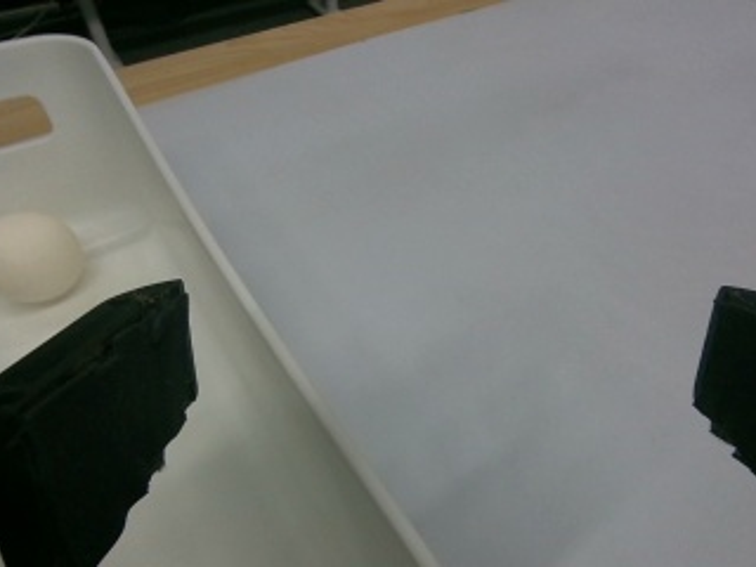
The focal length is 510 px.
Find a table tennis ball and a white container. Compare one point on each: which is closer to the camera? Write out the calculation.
Table tennis ball: at (29, 253), depth ≈ 22.6 cm
White container: at (265, 499), depth ≈ 19.1 cm
Comparison: 19.1 < 22.6
Answer: white container
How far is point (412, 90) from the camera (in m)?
0.379
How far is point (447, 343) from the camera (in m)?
0.241
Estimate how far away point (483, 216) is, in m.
0.297
